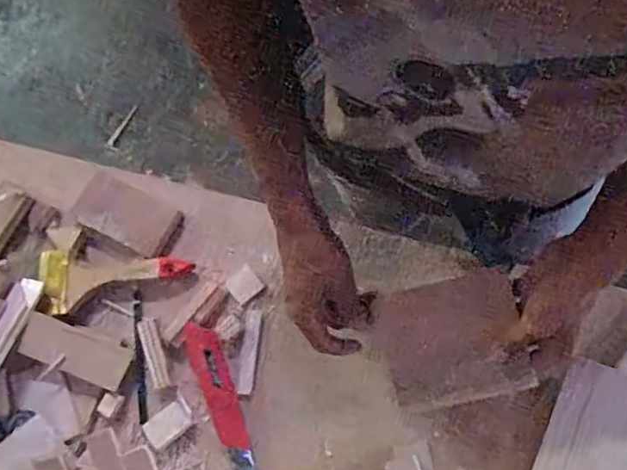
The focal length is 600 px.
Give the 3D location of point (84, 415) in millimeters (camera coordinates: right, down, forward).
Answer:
(-226, 182, 623)

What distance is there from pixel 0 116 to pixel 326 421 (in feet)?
4.61

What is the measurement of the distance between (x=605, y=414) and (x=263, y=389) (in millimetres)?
337

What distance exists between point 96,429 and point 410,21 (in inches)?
20.54

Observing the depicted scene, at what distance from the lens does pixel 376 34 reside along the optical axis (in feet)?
1.01

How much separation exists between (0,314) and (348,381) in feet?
1.14

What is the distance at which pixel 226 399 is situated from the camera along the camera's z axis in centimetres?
60.9

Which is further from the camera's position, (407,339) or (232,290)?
(232,290)

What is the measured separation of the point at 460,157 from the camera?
1.287ft

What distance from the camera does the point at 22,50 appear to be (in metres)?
1.73

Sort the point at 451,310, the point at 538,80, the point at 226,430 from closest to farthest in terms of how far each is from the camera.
the point at 538,80, the point at 451,310, the point at 226,430

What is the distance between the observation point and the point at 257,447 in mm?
597

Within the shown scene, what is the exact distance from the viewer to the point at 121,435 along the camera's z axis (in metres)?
0.62

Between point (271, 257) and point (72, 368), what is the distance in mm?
225

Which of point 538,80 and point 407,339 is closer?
point 538,80

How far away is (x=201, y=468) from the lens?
606 millimetres

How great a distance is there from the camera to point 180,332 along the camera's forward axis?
2.071ft

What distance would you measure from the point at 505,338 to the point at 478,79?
271 millimetres

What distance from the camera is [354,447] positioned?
1.927 feet

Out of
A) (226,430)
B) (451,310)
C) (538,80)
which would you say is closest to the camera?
(538,80)

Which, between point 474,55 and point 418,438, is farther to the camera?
point 418,438

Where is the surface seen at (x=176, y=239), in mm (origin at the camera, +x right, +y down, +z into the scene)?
(-144, 6, 661)

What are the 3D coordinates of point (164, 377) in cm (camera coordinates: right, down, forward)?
(-14.9, 14.6, 62.5)
